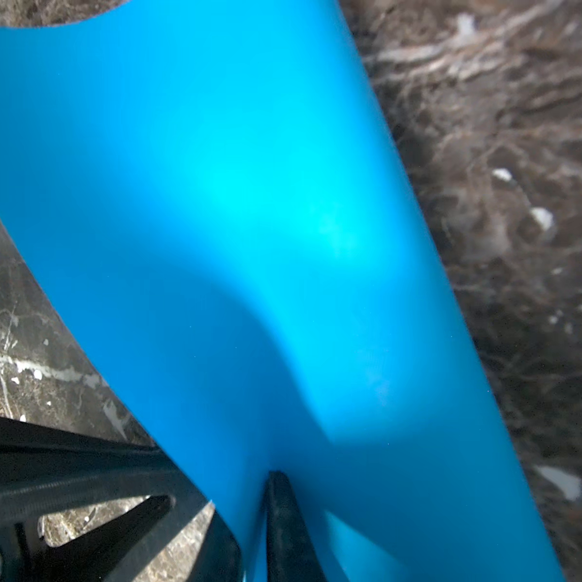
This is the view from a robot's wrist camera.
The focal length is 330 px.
### Where does the marble located at (553, 107) lie vertically with respect to the gripper's line of approach, according to the wrist camera in inches? Answer in JSON. Use signs: + is up.
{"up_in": 3.6}

### how do i move the hand so it points straight at the blue paper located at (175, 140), left/right and up/down
[inches] Answer in JSON. Count left and up as positive.
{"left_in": 0.8, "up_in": 3.3}

### How far is the marble located at (553, 107) in front of your fingers, counting only the gripper's forward direction in inches? Answer in JSON.
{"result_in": 0.7}

### How far does the marble located at (553, 107) sit to either side of the jaws in inches? Answer in JSON. Positive means left.
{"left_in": -2.5}

### how far away is the blue paper from the camera in this shot
[inches] Answer in JSON.
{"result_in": 3.4}

